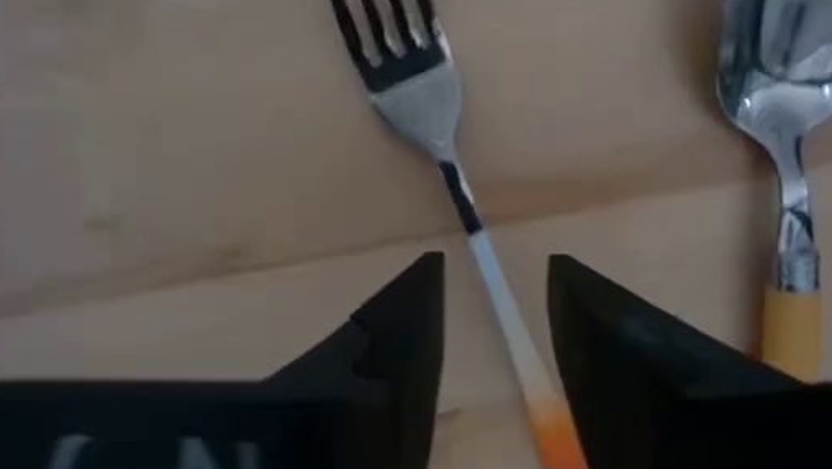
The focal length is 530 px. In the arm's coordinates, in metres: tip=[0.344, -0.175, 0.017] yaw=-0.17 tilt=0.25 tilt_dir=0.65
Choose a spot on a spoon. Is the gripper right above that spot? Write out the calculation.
Spoon: at (793, 69)
Going straight down, the gripper lands at: (481, 251)
Error right in the picture ≈ 0.074 m
Error up in the picture ≈ 0.044 m
Picture right, in the arm's axes = (cos(yaw), sin(yaw)) = (cos(-0.17), sin(-0.17)) = (0.986, -0.169)
Picture up, in the arm's axes = (-sin(yaw), cos(yaw)) = (0.169, 0.986)
Move = error right * picture right + error up * picture up = 0.074 * (0.986, -0.169) + 0.044 * (0.169, 0.986) = (0.080, 0.031) m
Goal = tip + move = (0.344, -0.175) + (0.080, 0.031) = (0.424, -0.144) m
Length of the move = sqrt(0.080^2 + 0.031^2) = 0.086 m
Lined up (within 0.02 m)? 0.086 >= 0.02, so no
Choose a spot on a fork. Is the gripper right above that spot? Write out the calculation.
Fork: at (416, 86)
Going straight down, the gripper lands at: (481, 251)
Error right in the picture ≈ -0.016 m
Error up in the picture ≈ 0.040 m
Picture right, in the arm's axes = (cos(yaw), sin(yaw)) = (cos(-0.17), sin(-0.17)) = (0.986, -0.169)
Picture up, in the arm's axes = (-sin(yaw), cos(yaw)) = (0.169, 0.986)
Move = error right * picture right + error up * picture up = -0.016 * (0.986, -0.169) + 0.040 * (0.169, 0.986) = (-0.009, 0.042) m
Goal = tip + move = (0.344, -0.175) + (-0.009, 0.042) = (0.335, -0.133) m
Length of the move = sqrt((-0.009)^2 + 0.042^2) = 0.043 m
Lined up (within 0.02 m)? 0.043 >= 0.02, so no
